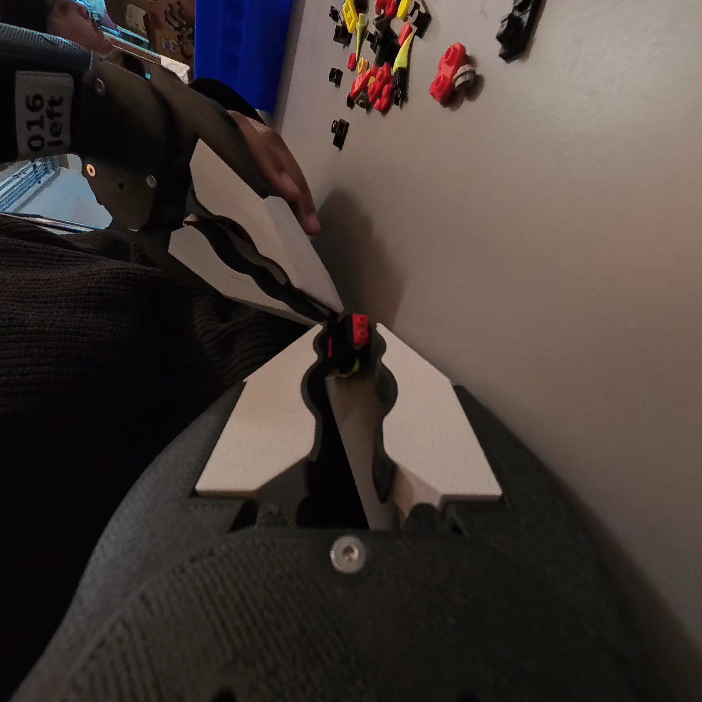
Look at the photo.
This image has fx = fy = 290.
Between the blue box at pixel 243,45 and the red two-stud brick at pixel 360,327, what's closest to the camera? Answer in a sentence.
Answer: In this photo, of the blue box at pixel 243,45 and the red two-stud brick at pixel 360,327, the one closer to the camera is the red two-stud brick.
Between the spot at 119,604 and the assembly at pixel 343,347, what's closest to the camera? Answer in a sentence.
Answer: In this photo, of the spot at 119,604 and the assembly at pixel 343,347, the one closer to the camera is the spot at 119,604.
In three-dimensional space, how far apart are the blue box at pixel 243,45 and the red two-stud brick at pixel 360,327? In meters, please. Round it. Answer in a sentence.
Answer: A string stretched from the blue box at pixel 243,45 to the red two-stud brick at pixel 360,327 would measure 0.46 meters.
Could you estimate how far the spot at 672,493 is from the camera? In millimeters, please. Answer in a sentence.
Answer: The spot at 672,493 sits 59 millimeters from the camera.
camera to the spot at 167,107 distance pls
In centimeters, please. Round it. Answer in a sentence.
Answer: Measured from the camera, the spot at 167,107 is 14 centimeters away.
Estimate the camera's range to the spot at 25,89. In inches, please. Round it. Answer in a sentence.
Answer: In this image, the depth of the spot at 25,89 is roughly 5 inches.
